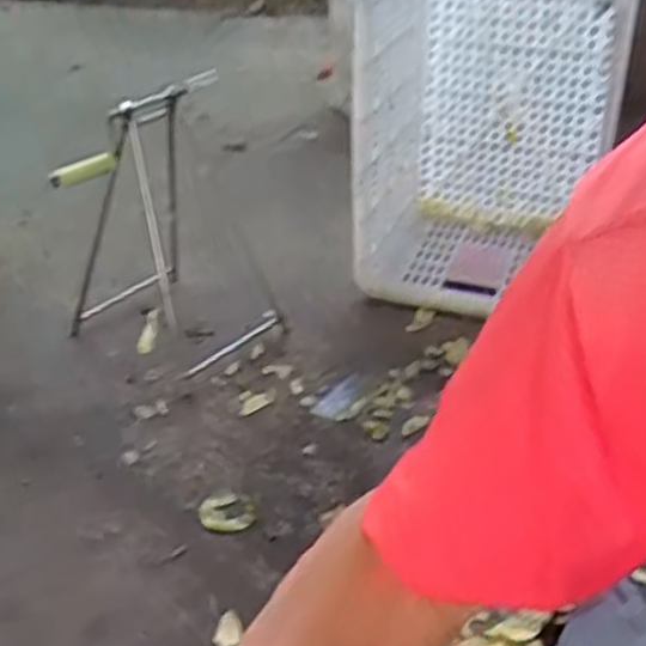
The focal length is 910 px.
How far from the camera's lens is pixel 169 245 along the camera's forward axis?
1.446 m

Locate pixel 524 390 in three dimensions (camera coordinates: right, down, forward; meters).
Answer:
(0.069, 0.023, 0.310)

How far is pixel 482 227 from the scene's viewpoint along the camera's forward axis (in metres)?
1.620

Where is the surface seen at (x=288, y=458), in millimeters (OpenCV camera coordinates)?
(-43, 171, 1150)

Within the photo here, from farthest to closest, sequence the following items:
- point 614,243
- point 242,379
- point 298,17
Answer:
point 298,17, point 242,379, point 614,243

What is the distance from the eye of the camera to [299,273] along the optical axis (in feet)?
4.822

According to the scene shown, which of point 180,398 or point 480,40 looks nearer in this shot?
point 180,398

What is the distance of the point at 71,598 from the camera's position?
968mm

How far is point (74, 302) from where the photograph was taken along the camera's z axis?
1454 mm

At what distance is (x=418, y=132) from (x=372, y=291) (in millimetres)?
319

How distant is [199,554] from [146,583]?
0.067m

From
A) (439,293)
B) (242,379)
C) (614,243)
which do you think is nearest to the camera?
(614,243)

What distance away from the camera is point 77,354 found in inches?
54.80

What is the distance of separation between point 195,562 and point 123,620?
0.333ft

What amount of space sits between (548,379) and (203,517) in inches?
32.49

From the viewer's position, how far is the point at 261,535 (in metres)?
1.054

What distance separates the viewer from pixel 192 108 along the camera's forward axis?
1.973 metres

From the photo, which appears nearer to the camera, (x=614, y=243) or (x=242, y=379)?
(x=614, y=243)

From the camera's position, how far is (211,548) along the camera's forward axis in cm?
103.6

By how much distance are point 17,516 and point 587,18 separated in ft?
3.645

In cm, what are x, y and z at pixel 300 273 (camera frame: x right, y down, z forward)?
(-3.6, -8.0, 147.1)

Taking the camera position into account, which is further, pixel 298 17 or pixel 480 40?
pixel 298 17

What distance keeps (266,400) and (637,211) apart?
3.339ft
